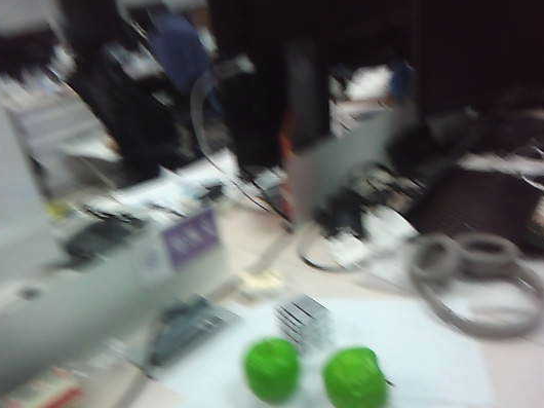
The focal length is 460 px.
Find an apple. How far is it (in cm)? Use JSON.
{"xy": [273, 359], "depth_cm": 59.2}
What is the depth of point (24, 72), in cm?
419.5
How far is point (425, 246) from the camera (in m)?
0.782
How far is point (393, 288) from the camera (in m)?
0.789
